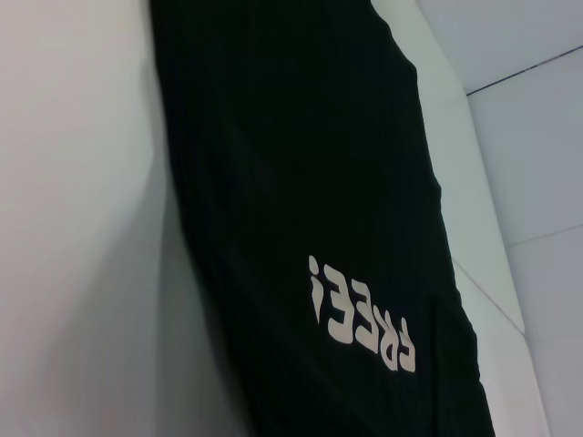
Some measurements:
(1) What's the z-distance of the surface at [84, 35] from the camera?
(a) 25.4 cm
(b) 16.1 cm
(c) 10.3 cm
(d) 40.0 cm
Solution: a
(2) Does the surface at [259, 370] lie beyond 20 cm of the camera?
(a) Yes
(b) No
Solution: a
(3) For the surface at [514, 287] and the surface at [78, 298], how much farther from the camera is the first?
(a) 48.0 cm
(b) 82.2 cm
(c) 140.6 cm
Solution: b
